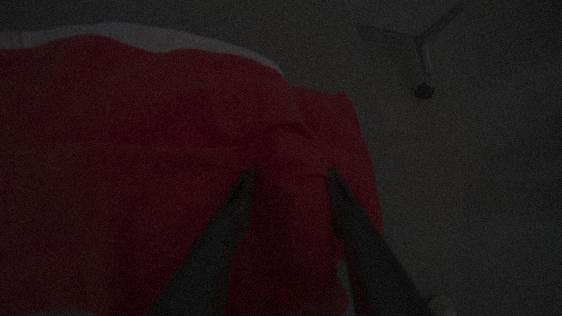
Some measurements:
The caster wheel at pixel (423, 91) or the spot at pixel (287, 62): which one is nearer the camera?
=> The spot at pixel (287, 62)
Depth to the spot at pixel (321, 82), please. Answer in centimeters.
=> ~22.4 centimetres
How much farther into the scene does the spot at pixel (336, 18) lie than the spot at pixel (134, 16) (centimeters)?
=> ~9.0 centimetres
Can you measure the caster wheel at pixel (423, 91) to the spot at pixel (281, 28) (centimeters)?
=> ~68.7 centimetres
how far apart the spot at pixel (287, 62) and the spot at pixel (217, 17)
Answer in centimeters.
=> ~8.1 centimetres
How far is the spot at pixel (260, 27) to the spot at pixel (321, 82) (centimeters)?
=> ~8.4 centimetres
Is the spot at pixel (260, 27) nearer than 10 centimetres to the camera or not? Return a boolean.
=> False
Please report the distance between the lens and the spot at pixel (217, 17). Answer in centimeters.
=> ~20.7 centimetres
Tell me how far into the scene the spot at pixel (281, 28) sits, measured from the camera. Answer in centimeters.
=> ~23.0 centimetres
